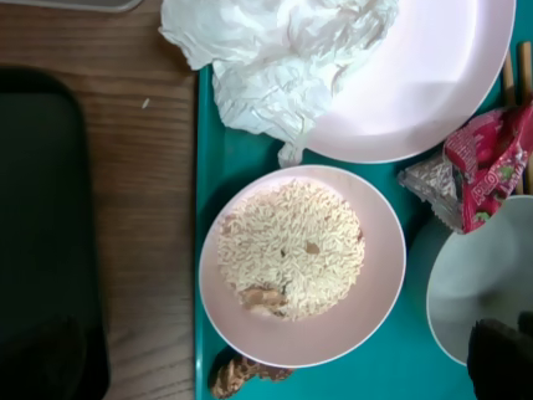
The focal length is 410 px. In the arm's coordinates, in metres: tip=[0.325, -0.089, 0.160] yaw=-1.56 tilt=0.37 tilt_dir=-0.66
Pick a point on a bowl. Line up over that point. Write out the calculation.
Bowl: at (290, 344)
Where the gripper would land: (218, 209)
Offset right in the picture ≈ 0.042 m
Offset up in the picture ≈ -0.084 m
Picture right, in the arm's axes = (cos(yaw), sin(yaw)) = (cos(-1.56), sin(-1.56)) = (0.011, -1.000)
Picture up, in the arm's axes = (-sin(yaw), cos(yaw)) = (1.000, 0.011)
Move = offset right × picture right + offset up × picture up = 0.042 × (0.011, -1.000) + (-0.084) × (1.000, 0.011) = (-0.084, -0.043) m
New position = tip + move = (0.325, -0.089) + (-0.084, -0.043) = (0.241, -0.132) m
Length of the move = √((-0.084)² + (-0.043)²) = 0.094 m
Lined up before the move (within 0.02 m)? 0.094 ≥ 0.02, so no
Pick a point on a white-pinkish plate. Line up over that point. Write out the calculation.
White-pinkish plate: at (416, 91)
Where the gripper would land: (218, 209)
Offset right in the picture ≈ 0.133 m
Offset up in the picture ≈ 0.071 m
Picture right, in the arm's axes = (cos(yaw), sin(yaw)) = (cos(-1.56), sin(-1.56)) = (0.011, -1.000)
Picture up, in the arm's axes = (-sin(yaw), cos(yaw)) = (1.000, 0.011)
Move = offset right × picture right + offset up × picture up = 0.133 × (0.011, -1.000) + 0.071 × (1.000, 0.011) = (0.072, -0.132) m
New position = tip + move = (0.325, -0.089) + (0.072, -0.132) = (0.397, -0.221) m
Length of the move = √(0.072² + (-0.132)²) = 0.150 m
Lined up before the move (within 0.02 m)? 0.150 ≥ 0.02, so no
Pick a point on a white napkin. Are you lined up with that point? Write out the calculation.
White napkin: at (283, 30)
Where the gripper would land: (218, 209)
Offset right in the picture ≈ 0.039 m
Offset up in the picture ≈ 0.102 m
Picture right, in the arm's axes = (cos(yaw), sin(yaw)) = (cos(-1.56), sin(-1.56)) = (0.011, -1.000)
Picture up, in the arm's axes = (-sin(yaw), cos(yaw)) = (1.000, 0.011)
Move = offset right × picture right + offset up × picture up = 0.039 × (0.011, -1.000) + 0.102 × (1.000, 0.011) = (0.102, -0.038) m
New position = tip + move = (0.325, -0.089) + (0.102, -0.038) = (0.427, -0.127) m
Length of the move = √(0.102² + (-0.038)²) = 0.109 m
Lined up (within 0.02 m)? 0.109 ≥ 0.02, so no
